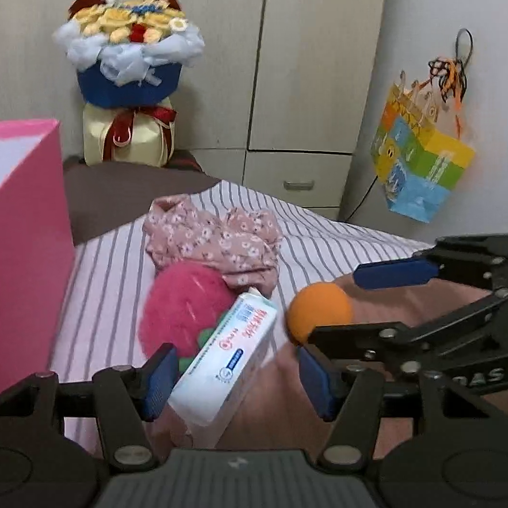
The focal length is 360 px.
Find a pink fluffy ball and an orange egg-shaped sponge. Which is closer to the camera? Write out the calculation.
Pink fluffy ball: at (179, 313), depth ≈ 17.5 cm
Orange egg-shaped sponge: at (320, 310), depth ≈ 20.5 cm
Compare the depths: 17.5 < 20.5
Closer to the camera: pink fluffy ball
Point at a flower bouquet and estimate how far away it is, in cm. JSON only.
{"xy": [129, 73], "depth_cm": 49.3}
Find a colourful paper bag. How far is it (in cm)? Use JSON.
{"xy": [420, 164], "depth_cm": 58.0}
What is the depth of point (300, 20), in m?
0.727
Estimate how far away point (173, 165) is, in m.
0.737
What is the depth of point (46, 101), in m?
0.705
